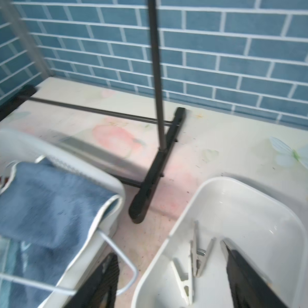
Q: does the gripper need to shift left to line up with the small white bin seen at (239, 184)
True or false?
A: false
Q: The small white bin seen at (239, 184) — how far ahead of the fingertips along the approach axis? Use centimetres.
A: approx. 18.7cm
